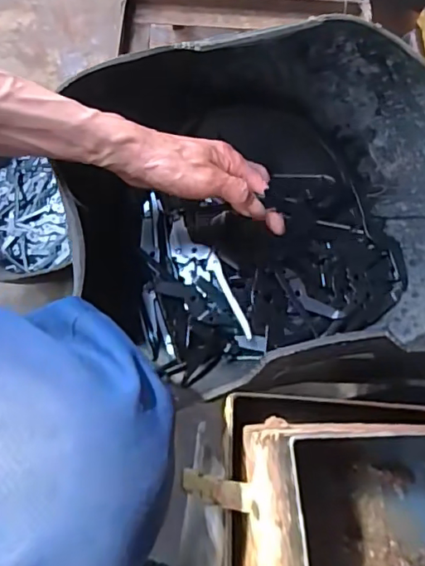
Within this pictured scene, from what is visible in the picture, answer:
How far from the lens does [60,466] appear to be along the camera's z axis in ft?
0.848

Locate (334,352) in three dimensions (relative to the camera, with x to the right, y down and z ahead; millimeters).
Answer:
(98, 46, 437)

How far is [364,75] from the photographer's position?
48.1 centimetres

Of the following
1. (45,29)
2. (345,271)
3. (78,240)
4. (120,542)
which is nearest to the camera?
(120,542)

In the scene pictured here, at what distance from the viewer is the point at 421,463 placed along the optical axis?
0.488 m

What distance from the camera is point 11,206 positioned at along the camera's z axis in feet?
3.859

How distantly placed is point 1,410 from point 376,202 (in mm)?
468

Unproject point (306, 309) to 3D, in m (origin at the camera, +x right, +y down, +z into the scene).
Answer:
(0.098, 0.017, 0.549)

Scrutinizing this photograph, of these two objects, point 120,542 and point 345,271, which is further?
point 345,271

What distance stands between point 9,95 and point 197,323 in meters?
0.290

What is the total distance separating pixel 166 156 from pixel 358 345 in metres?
0.216

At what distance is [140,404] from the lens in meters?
0.283

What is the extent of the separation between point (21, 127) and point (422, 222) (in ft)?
1.408

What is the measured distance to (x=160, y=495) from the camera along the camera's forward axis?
11.54 inches

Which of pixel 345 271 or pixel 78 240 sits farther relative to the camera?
pixel 345 271

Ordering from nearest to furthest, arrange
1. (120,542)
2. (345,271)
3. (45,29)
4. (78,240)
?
(120,542)
(78,240)
(345,271)
(45,29)

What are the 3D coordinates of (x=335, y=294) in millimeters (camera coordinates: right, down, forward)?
(131, 2, 558)

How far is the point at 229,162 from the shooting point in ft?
1.376

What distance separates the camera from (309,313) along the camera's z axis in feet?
1.805

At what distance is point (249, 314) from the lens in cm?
54.0

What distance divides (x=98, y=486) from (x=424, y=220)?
1.439 feet

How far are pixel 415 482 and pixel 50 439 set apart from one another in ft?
1.126
